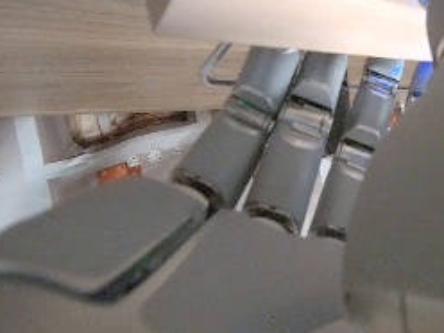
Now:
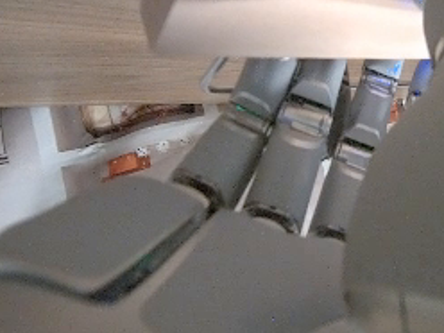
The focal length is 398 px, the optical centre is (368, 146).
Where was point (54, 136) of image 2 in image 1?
[40, 148]
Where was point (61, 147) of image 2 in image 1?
[47, 159]
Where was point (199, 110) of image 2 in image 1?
[192, 117]
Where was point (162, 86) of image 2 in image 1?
[153, 94]
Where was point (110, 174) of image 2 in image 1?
[99, 185]
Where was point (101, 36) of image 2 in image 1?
[88, 42]
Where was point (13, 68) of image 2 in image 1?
out of view
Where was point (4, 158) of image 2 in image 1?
out of view
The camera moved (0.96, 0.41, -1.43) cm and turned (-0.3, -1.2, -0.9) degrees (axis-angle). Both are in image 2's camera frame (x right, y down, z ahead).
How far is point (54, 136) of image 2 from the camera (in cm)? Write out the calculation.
In image 1: (40, 148)
Lens distortion: small
With the camera's turn undone = (40, 148) rotated by (0.3, 1.2, 0.9) degrees = (54, 141)
Parallax in y = 141 − 136 = 5 px, too small to triangulate
Depth by eye ≈ 48.7 cm
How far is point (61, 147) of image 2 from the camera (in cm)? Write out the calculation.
In image 1: (47, 159)
Lens distortion: small
With the camera's turn undone = (47, 159) rotated by (0.3, 1.2, 0.9) degrees = (60, 152)
Parallax in y = 152 − 147 = 5 px, too small to triangulate
Depth by eye ≈ 48.9 cm
